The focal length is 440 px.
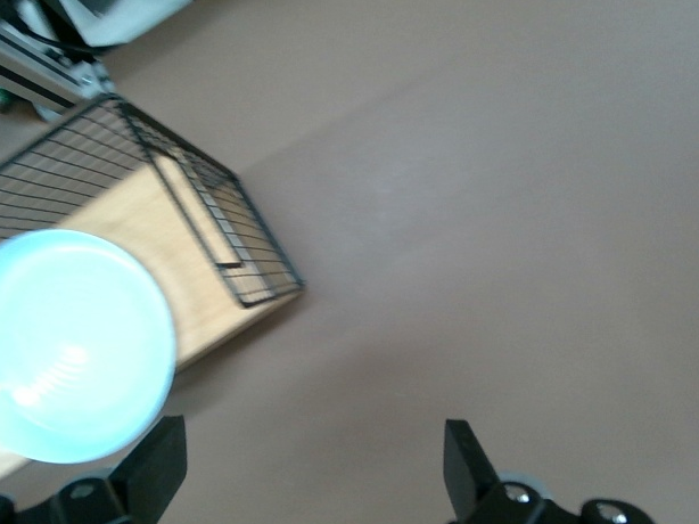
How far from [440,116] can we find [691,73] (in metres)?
0.284

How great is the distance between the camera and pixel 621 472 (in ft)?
1.641

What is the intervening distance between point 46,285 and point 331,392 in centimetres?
30.8

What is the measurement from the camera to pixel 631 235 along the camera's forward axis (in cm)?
49.8

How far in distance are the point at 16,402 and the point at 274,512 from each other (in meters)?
0.306

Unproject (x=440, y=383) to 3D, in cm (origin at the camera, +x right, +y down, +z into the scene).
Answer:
(10.5, 14.1, 50.9)

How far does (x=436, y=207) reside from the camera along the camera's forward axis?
508 millimetres

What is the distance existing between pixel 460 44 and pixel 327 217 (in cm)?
25.0

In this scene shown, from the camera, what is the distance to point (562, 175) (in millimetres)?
501

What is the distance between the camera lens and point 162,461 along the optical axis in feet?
0.423

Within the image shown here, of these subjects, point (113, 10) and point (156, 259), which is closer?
point (156, 259)

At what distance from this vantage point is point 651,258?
1.632 feet

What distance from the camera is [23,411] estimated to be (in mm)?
356

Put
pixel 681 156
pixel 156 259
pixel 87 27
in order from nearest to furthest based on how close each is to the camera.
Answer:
1. pixel 156 259
2. pixel 681 156
3. pixel 87 27

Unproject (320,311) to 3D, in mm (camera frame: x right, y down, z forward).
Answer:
(-34, 58, 516)

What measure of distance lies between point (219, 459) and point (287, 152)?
375mm

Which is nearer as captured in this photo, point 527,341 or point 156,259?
point 156,259

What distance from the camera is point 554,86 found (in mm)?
502

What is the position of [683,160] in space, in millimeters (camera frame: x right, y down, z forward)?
(378, -115, 495)

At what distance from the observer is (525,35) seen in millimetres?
503

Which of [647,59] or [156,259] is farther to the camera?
[647,59]

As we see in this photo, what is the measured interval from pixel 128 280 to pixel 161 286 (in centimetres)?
2.6

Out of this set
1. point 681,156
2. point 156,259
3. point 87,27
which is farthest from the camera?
point 87,27
